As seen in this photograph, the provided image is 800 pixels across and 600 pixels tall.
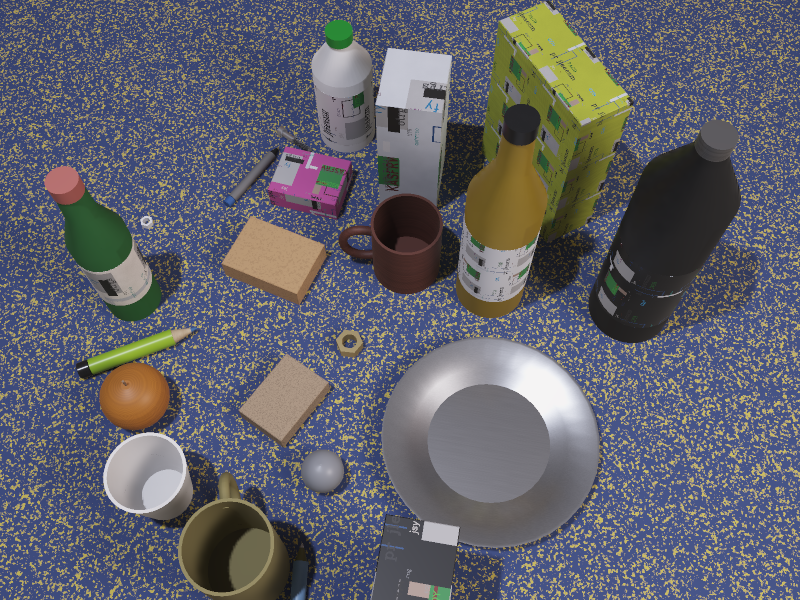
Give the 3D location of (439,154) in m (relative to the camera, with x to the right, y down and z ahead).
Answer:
(0.042, -0.156, 0.913)

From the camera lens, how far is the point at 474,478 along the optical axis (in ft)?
2.839

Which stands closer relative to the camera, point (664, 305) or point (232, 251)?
point (664, 305)

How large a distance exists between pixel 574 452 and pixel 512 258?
8.28 inches

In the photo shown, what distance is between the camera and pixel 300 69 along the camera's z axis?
1114 millimetres

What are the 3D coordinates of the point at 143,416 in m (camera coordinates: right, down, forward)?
(-0.256, 0.116, 0.852)

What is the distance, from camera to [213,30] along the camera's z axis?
3.755 feet

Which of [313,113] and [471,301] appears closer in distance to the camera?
[471,301]

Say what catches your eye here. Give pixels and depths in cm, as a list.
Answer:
- cup (149,477): 86.6 cm
- marker (250,177): 102.4 cm

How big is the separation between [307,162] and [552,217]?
29.4cm

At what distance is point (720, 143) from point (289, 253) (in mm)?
477

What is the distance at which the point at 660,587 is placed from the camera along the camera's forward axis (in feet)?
2.694

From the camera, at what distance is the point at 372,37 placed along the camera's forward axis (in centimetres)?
113.8

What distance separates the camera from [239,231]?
39.47 inches

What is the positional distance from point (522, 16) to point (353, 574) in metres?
0.579

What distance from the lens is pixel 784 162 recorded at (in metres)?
1.045

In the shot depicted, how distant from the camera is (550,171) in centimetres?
90.1

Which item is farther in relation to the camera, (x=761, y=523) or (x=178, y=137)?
(x=178, y=137)
